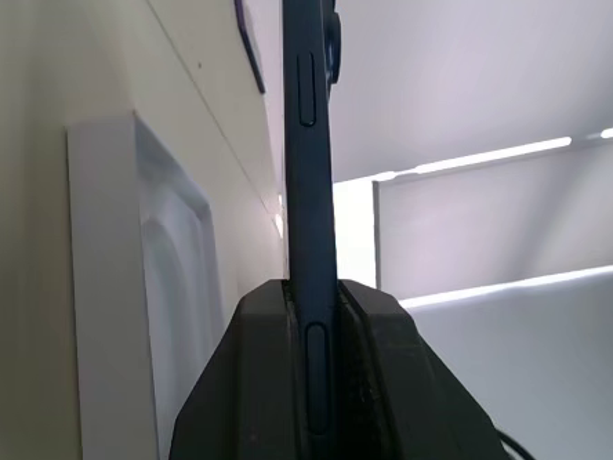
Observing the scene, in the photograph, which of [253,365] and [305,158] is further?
[305,158]

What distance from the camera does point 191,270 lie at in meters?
0.264

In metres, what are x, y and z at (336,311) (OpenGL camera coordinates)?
(0.004, -0.012, -0.083)

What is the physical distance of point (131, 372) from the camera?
0.143m

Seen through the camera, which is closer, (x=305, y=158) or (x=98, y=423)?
(x=305, y=158)

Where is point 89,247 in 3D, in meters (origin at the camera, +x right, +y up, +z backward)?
(-0.064, -0.005, -0.156)

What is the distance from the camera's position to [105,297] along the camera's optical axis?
0.151 meters

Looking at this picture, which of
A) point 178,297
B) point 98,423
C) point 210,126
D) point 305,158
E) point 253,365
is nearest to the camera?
point 253,365

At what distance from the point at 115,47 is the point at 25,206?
0.126 metres

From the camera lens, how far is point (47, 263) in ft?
0.485

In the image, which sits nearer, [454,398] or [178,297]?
[454,398]

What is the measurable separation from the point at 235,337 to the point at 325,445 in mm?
19

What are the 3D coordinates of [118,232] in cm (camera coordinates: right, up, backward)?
(-5.6, -0.1, -15.7)

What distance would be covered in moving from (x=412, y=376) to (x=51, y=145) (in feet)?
0.467

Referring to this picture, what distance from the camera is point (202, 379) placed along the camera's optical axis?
69mm

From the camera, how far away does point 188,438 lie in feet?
0.202

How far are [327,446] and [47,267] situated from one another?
0.108 m

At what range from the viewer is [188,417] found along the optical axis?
0.210 ft

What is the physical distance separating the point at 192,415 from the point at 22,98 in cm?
12.9

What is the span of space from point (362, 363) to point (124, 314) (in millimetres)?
98

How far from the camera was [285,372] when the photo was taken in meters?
0.066

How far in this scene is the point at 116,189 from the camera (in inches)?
6.35

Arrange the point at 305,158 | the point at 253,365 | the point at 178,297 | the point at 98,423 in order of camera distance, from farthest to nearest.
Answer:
the point at 178,297 > the point at 98,423 > the point at 305,158 > the point at 253,365
